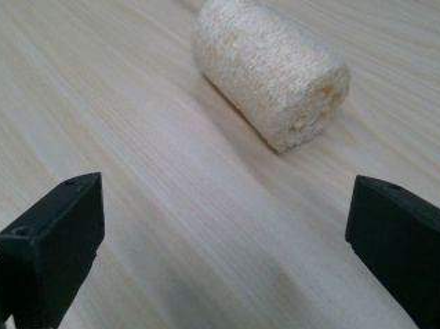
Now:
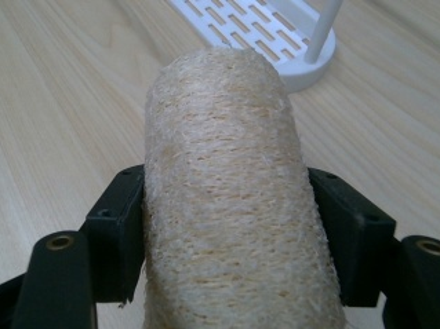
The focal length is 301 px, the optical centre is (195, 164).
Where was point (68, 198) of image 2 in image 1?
[90, 62]
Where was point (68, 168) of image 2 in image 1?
[87, 46]
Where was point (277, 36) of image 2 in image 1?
out of view
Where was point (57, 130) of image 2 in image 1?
[73, 25]
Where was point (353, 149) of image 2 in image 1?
[304, 22]
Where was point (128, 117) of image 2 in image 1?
[131, 15]
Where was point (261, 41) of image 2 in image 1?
out of view
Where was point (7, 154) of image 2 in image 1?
[33, 42]
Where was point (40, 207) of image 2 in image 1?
[68, 69]
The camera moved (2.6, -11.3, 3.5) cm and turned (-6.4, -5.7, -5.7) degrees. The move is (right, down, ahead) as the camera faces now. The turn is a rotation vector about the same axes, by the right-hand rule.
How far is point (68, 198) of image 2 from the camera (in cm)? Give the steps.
Match in image 1: (90, 62)
Lens distortion: small
Corrected for the turn = (90, 62) rotated by (6.4, 5.7, 5.7) degrees = (131, 18)
Shift in y = 18 - 198 = -180 px
Pixels from centre = 18 - 164 = -146 px
Depth = (focal length · move down - pixels from centre · move ahead) / shift = (301 · (-11.3) - (-146) · 3.5) / (-180) = (-3401.3 - (-511)) / (-180) = -2890.3 / (-180) = 16.1 cm
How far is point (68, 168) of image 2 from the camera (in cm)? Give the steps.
Match in image 1: (87, 46)
Lens distortion: small
Corrected for the turn = (87, 46) rotated by (6.4, 5.7, 5.7) degrees = (129, 0)
Shift in y = 0 - 168 = -168 px
Pixels from centre = 0 - 164 = -164 px
Depth = (focal length · move down - pixels from centre · move ahead) / shift = (301 · (-11.3) - (-164) · 3.5) / (-168) = (-3401.3 - (-574)) / (-168) = -2827.3 / (-168) = 16.8 cm
